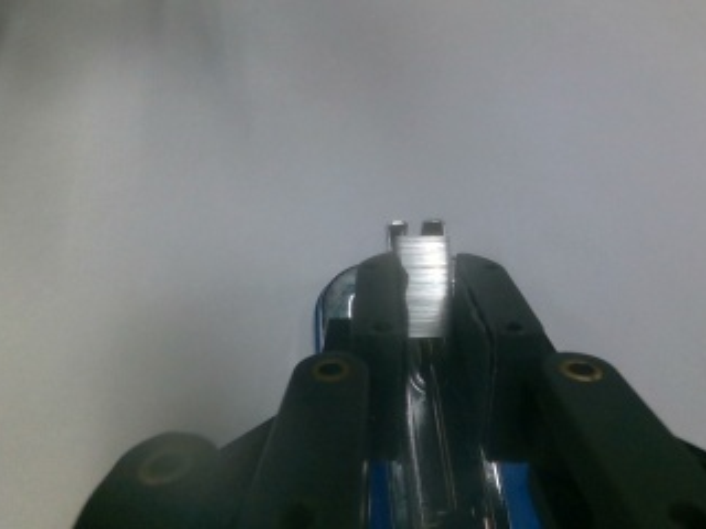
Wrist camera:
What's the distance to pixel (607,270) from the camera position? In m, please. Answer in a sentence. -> Pixel (607,270) is at a depth of 0.155 metres.
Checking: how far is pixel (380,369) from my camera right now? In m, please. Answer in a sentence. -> The estimated depth of pixel (380,369) from the camera is 0.074 metres.
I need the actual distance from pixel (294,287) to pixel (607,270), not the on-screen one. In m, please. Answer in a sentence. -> The actual distance between pixel (294,287) and pixel (607,270) is close to 0.104 metres.
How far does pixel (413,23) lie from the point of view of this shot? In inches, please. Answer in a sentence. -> Pixel (413,23) is at a depth of 9.2 inches.
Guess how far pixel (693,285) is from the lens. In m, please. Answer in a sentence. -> Relative to the camera, pixel (693,285) sits at a depth of 0.149 metres.
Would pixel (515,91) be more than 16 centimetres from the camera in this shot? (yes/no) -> yes
